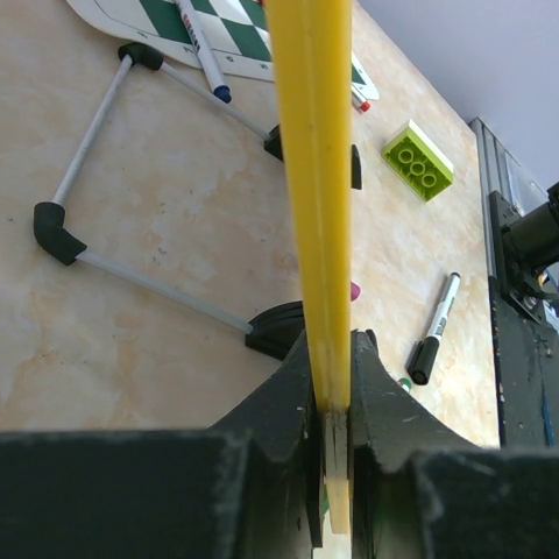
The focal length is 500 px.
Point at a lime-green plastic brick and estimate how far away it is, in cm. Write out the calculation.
Pixel: (417, 160)
Opposite edges: (395, 137), (444, 189)
Size in pixels = √((444 - 395)² + (189 - 137)²) = 71 px
Physical size ≈ 6.8 cm
Depth = focal length × physical size / size in pixels = 500 × 6.8 / 71 = 47.9 cm
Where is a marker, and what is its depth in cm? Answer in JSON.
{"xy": [423, 354], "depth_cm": 33.2}
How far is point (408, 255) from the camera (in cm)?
40.4
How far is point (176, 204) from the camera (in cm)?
25.2
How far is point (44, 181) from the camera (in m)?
0.206
